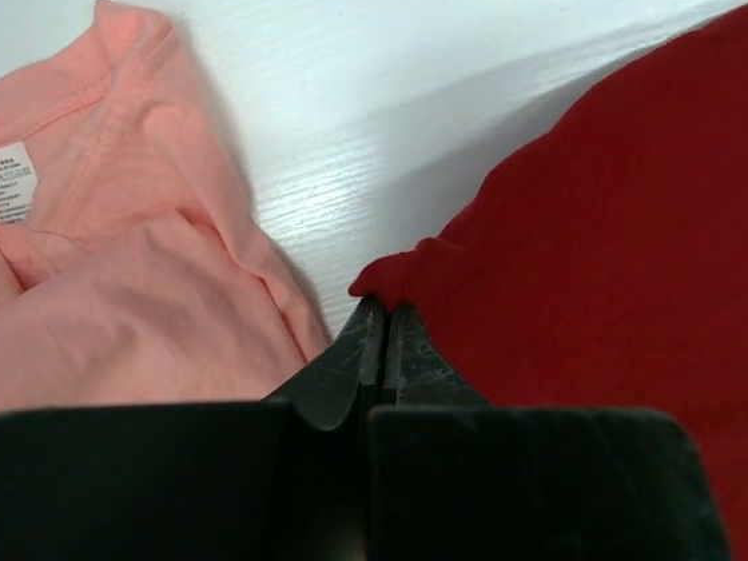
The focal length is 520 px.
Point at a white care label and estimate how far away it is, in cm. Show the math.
Location: (7, 167)
Opposite edges: (0, 149), (22, 219)
Apparent size = sqrt((22 - 0)^2 + (219 - 149)^2) = 73 px
Real size: about 3.3 cm
Depth = focal length * real size / apparent size = 520 * 3.3 / 73 = 23.5 cm
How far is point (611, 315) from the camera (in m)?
0.249
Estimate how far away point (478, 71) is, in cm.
23.6
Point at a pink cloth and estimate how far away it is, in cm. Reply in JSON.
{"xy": [138, 287], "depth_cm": 21.2}
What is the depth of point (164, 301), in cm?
21.5
